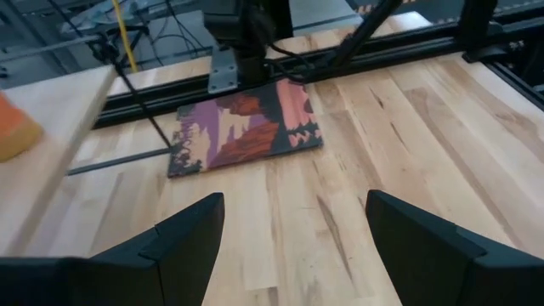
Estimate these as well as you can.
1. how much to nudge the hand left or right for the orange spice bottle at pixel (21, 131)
21.9 centimeters left
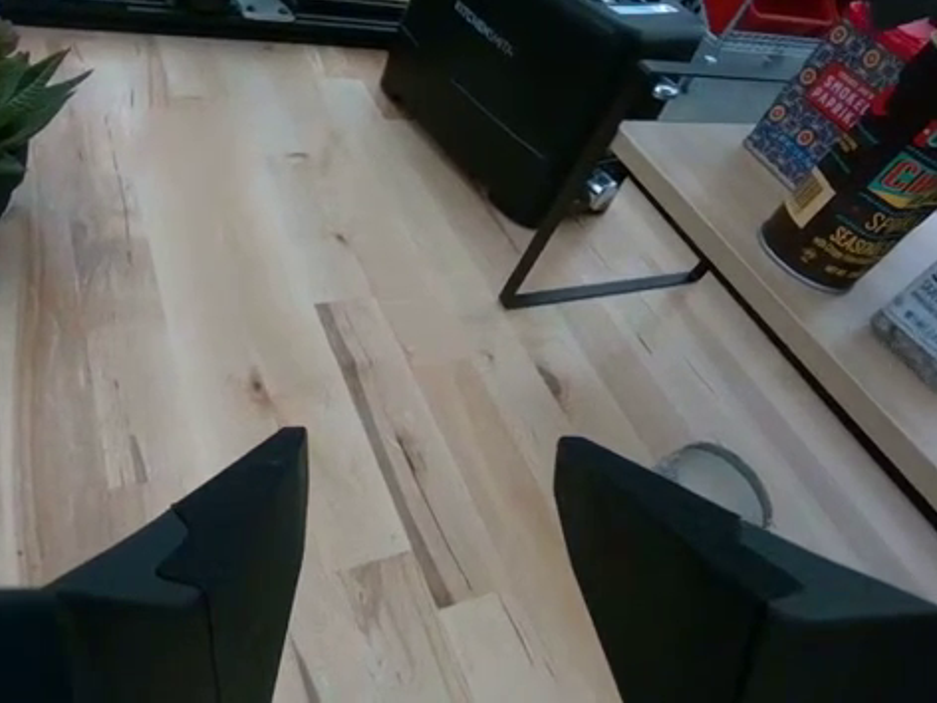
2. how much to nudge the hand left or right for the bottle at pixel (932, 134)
19.7 centimeters right
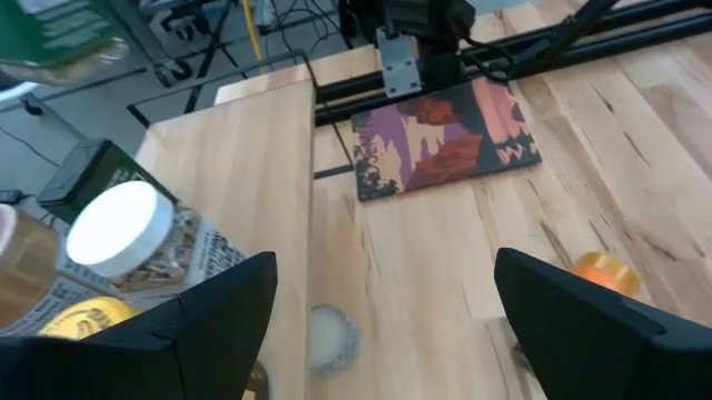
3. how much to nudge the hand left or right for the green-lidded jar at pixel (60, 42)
14.4 centimeters left
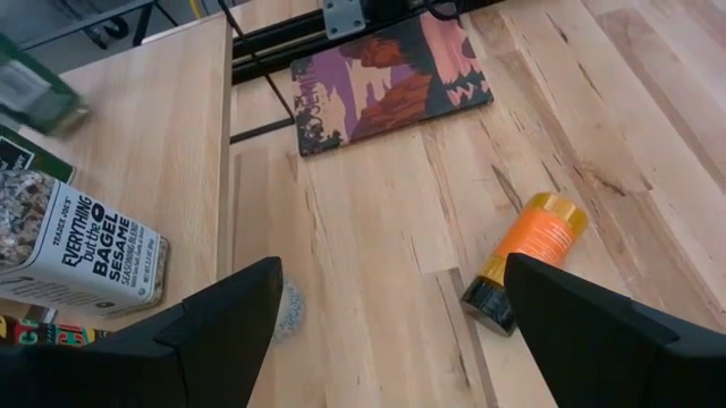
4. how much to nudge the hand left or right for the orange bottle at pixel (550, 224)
12.7 centimeters right
